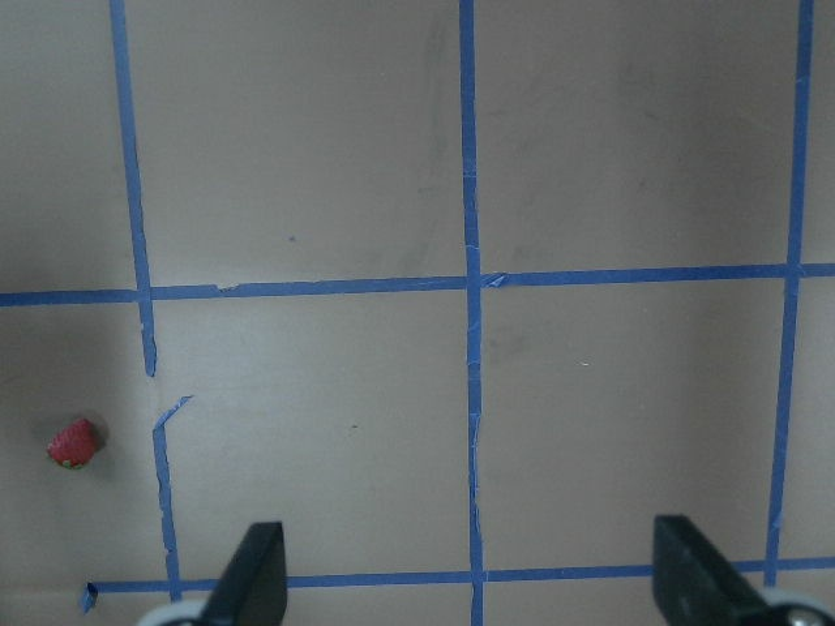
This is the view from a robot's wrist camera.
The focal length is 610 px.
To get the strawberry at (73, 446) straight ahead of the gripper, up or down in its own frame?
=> down
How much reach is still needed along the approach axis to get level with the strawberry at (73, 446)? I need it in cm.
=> 27.4
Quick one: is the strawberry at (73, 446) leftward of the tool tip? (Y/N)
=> Y
